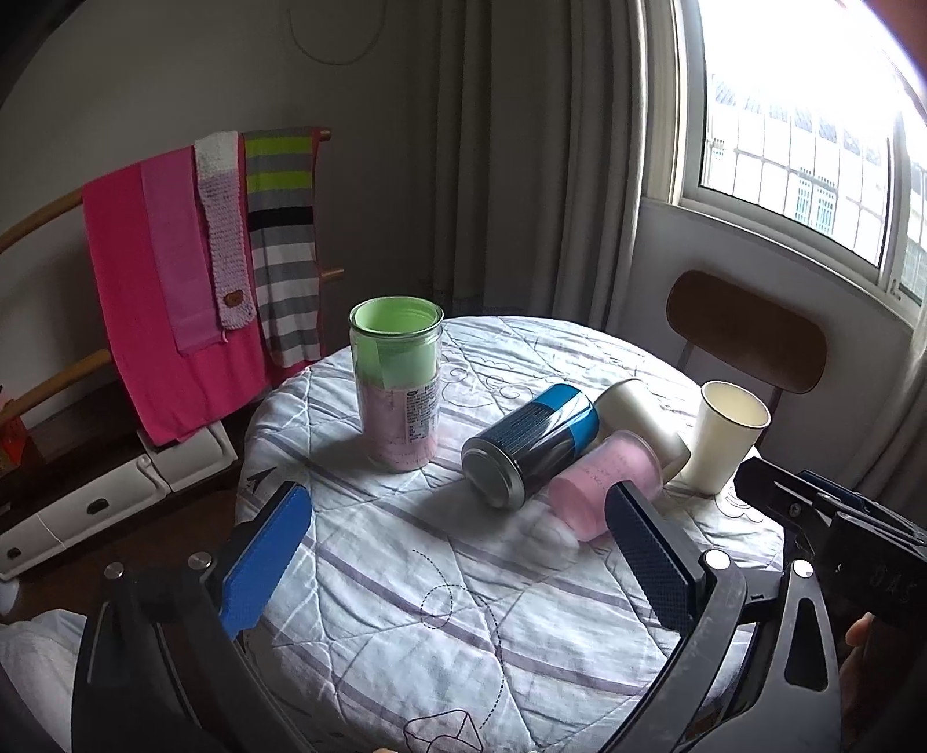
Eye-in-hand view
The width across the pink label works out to 0.059 metres.
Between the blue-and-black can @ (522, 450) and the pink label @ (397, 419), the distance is 0.092 metres.
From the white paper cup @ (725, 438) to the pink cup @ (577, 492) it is 0.137 metres.
